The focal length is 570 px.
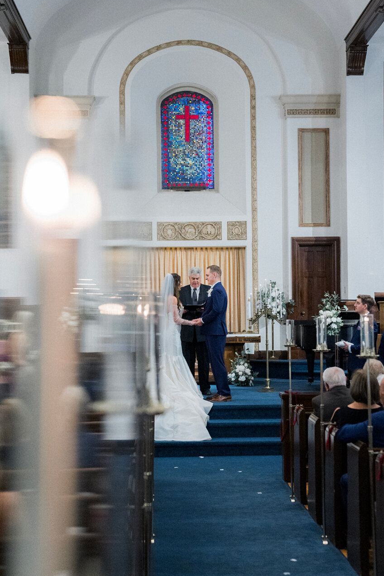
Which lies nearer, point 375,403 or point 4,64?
point 375,403

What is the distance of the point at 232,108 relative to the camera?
1066 centimetres

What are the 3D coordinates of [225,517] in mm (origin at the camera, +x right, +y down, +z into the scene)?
(242, 1649, 4053)

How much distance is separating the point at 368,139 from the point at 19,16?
6013 millimetres

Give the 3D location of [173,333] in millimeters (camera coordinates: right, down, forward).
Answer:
(-204, 508, 6319)

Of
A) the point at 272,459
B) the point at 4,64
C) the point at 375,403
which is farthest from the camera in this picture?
the point at 4,64

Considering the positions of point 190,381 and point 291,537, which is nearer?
point 291,537

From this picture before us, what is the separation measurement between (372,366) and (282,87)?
757 cm

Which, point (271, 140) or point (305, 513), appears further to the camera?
point (271, 140)

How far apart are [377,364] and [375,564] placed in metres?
1.80

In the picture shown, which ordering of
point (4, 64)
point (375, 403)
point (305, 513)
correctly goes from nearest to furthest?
point (375, 403)
point (305, 513)
point (4, 64)

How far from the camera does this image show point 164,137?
11002 millimetres

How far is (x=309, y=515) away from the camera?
4064 mm

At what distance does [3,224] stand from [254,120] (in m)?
10.4

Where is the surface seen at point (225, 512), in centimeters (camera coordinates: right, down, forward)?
(25, 166, 417)

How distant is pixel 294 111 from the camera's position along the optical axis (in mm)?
10204

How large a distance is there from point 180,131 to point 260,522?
850 cm

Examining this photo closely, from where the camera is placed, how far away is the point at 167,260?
10571 millimetres

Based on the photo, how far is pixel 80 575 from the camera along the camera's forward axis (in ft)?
1.80

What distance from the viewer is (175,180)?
10.9m

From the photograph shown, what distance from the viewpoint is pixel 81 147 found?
0.57m

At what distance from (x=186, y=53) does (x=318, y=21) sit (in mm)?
2438

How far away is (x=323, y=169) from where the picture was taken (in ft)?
33.4
